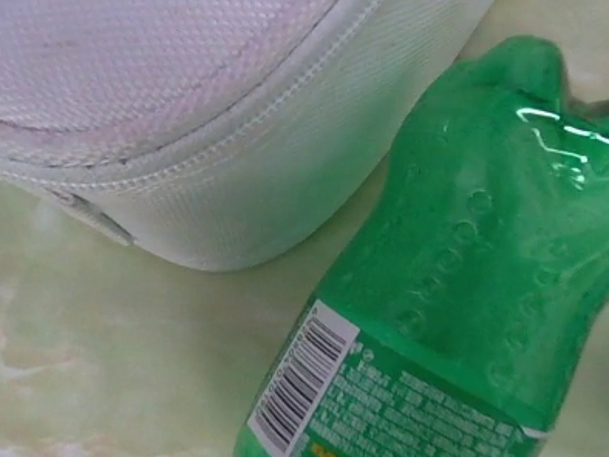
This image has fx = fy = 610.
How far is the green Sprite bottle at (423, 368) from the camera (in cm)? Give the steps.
Physical size ~ 5.6 cm
Edge pixels: (305, 304), (548, 436)
Size in pixels = sqrt((548 - 305)**2 + (436 - 304)**2) = 277 px
Depth = focal length * physical size / size in pixels = 610 * 5.6 / 277 = 12.3 cm
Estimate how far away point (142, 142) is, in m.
0.092
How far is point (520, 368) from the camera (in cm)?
11.4
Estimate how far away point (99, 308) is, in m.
0.179
